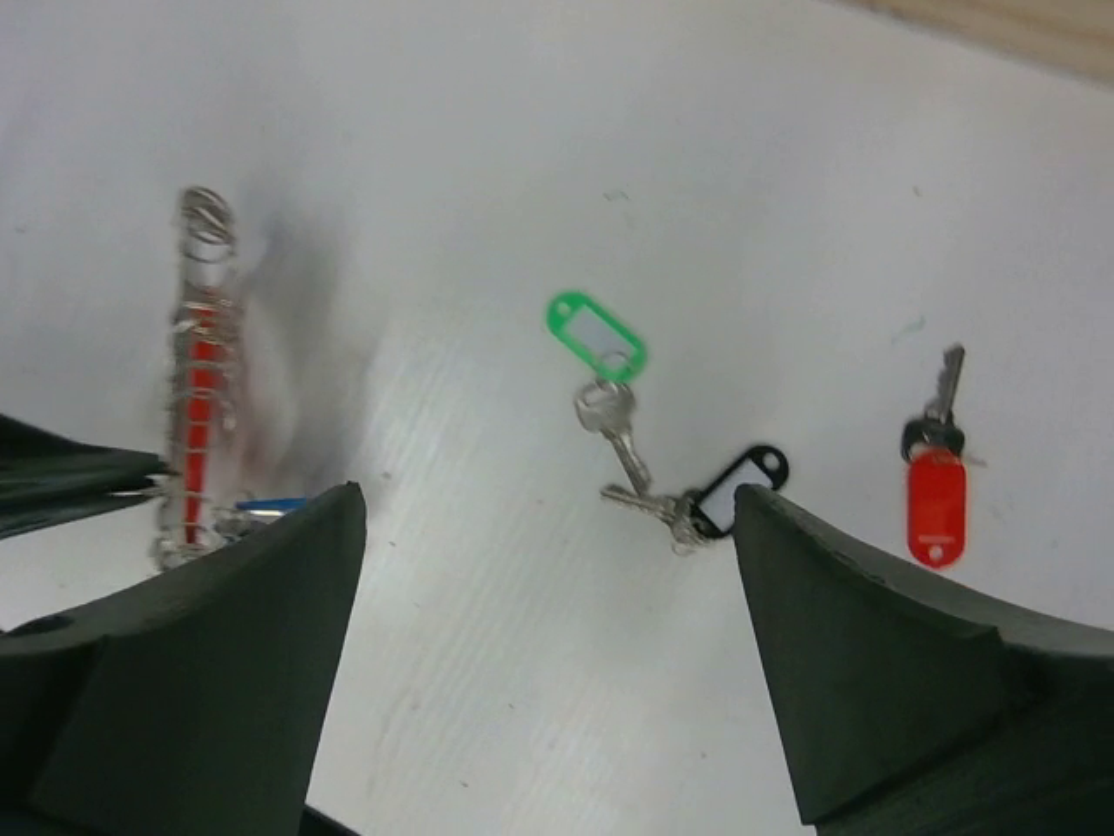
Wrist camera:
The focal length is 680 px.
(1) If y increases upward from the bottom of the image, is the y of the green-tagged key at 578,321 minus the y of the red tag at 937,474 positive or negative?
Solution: Positive
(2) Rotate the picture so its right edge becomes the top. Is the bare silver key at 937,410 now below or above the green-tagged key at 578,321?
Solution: Above
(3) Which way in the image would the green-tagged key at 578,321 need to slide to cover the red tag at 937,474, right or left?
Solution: Right
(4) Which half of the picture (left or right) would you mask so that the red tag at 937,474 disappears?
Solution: Right
